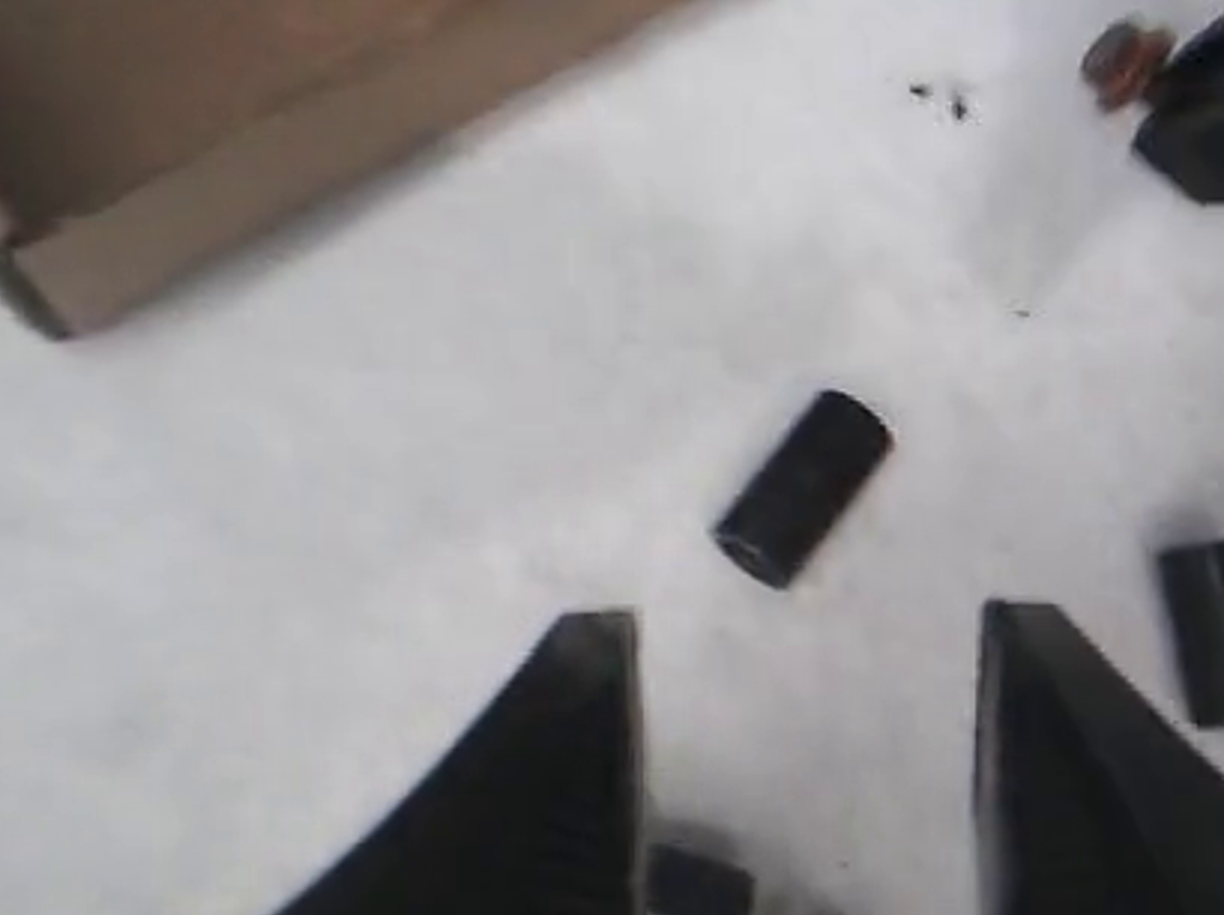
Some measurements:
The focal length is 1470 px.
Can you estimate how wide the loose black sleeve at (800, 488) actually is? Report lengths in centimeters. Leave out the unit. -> 1.7
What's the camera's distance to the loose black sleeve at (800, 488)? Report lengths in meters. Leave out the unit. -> 0.266
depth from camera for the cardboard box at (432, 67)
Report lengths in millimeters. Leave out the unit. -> 242
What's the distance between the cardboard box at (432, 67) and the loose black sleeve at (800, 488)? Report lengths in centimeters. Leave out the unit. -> 9.7
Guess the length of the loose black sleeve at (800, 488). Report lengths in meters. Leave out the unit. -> 0.037
